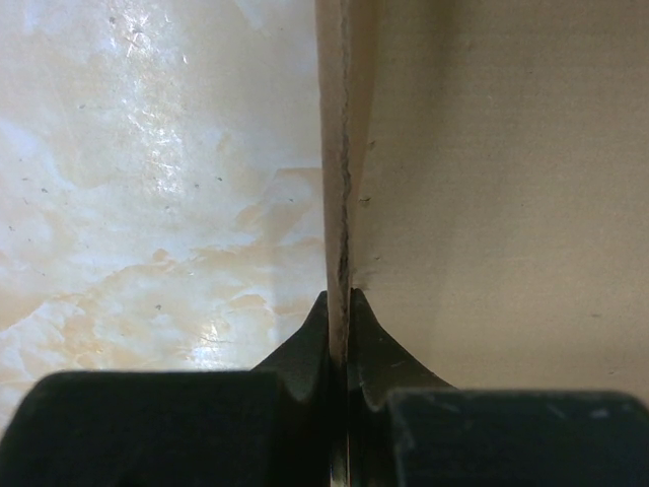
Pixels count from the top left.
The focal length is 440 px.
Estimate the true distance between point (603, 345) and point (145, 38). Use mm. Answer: ~191 millimeters
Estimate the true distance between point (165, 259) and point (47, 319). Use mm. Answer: ~66 millimeters
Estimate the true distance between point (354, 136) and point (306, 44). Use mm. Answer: ~27 millimeters
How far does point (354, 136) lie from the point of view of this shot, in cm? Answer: Close to 12.3 centimeters.
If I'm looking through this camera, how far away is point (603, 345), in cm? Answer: The camera is 16.7 centimeters from point (603, 345).
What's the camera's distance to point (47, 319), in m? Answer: Estimated at 0.183 meters.
